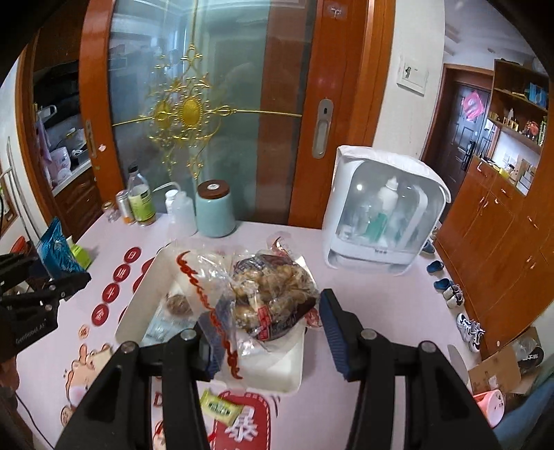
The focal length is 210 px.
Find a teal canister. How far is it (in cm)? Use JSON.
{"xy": [214, 204], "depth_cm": 51.1}
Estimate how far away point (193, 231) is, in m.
0.58
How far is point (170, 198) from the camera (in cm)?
55.5
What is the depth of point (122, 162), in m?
0.55
